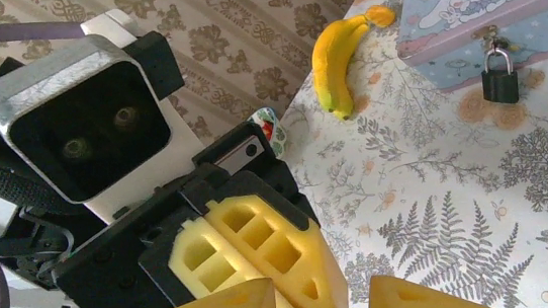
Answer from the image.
- grip width for the padlock (centimeters): 2.9
- est. distance the banana at pixel [336, 46] to the padlock at pixel [499, 83] (centimeters): 26.9
- the banana at pixel [336, 46] distance from lens (centimeters): 56.9
- real length of the padlock (centimeters): 5.1
